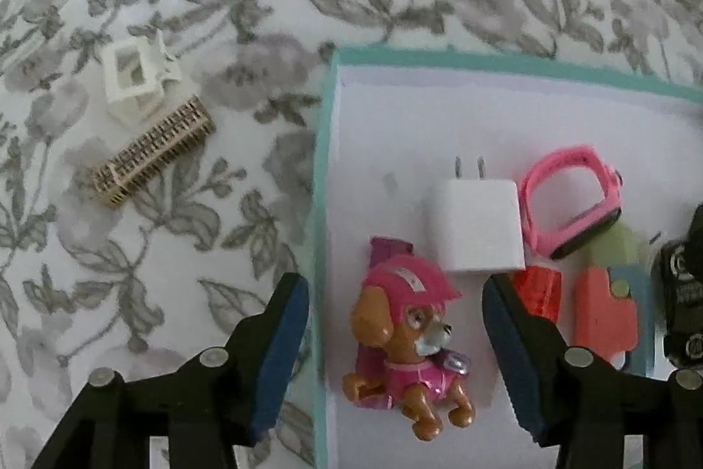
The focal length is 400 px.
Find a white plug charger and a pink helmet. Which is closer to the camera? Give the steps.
White plug charger: at (481, 225), depth ≈ 17.2 cm
Pink helmet: at (406, 281), depth ≈ 14.3 cm
Depths: 14.3 < 17.2
Closer: pink helmet
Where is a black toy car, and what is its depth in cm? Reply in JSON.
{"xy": [689, 306], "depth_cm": 14.3}
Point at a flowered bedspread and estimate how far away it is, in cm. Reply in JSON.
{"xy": [73, 254], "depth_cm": 17.5}
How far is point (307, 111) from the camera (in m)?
0.218
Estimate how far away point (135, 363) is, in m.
0.160
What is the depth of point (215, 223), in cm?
19.2
